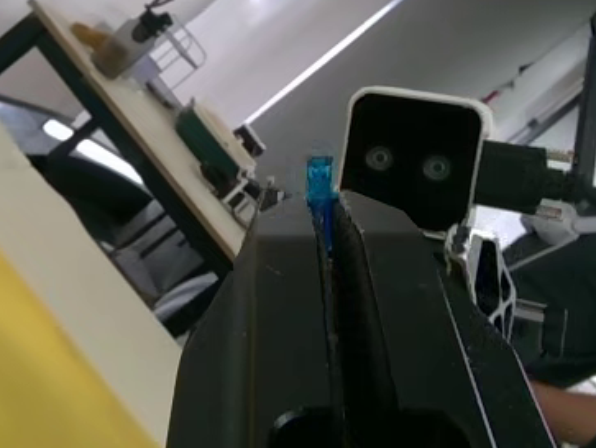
- What is the true 3D distance from the surface at [275, 225] to the surface at [394, 317]? Answer in millimetres.
- 21 millimeters
- How far away does the surface at [495, 360] sit from the point where this was shot? Answer in millimetres.
- 68 millimeters
- Identify whichever of the surface at [275, 225] and the surface at [120, 109] lies farther from the camera.
- the surface at [120, 109]
